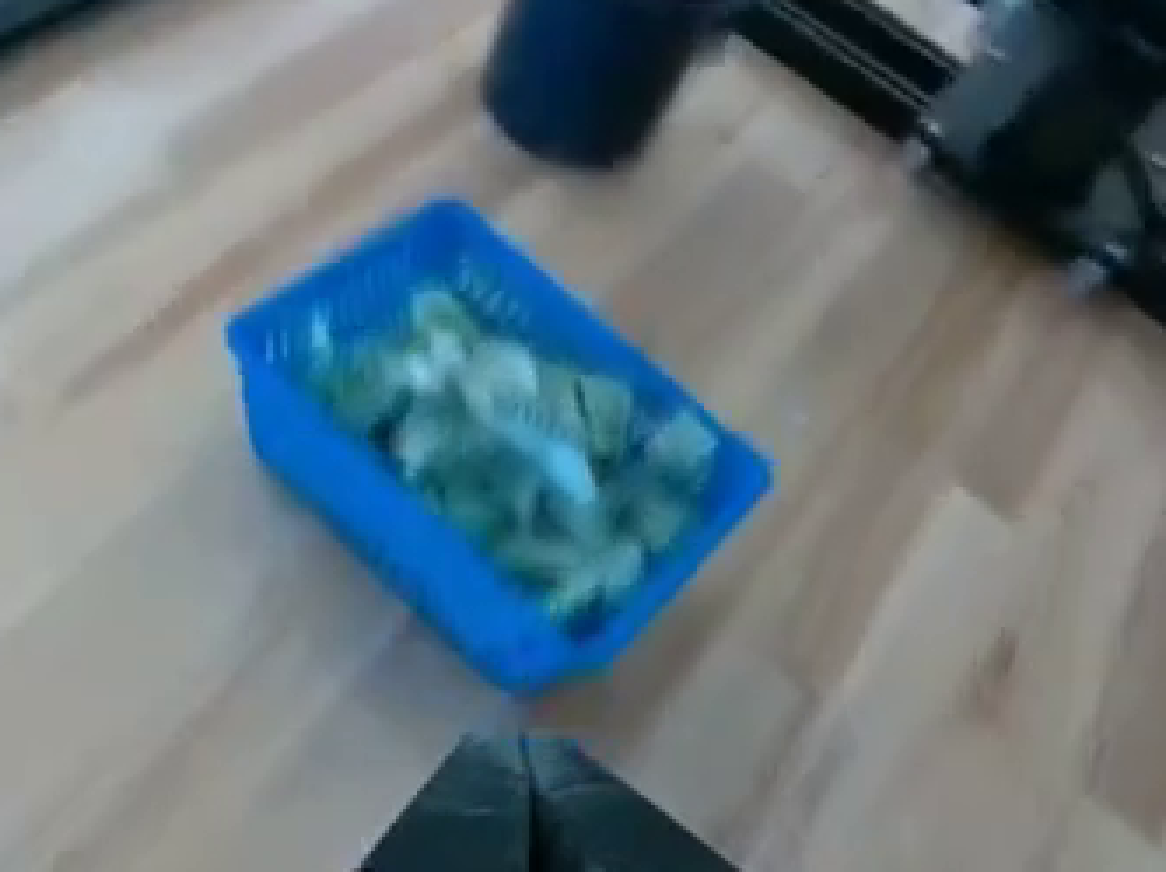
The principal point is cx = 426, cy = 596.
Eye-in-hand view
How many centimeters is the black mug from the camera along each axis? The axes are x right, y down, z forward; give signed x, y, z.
7.6, -23.3, 45.6
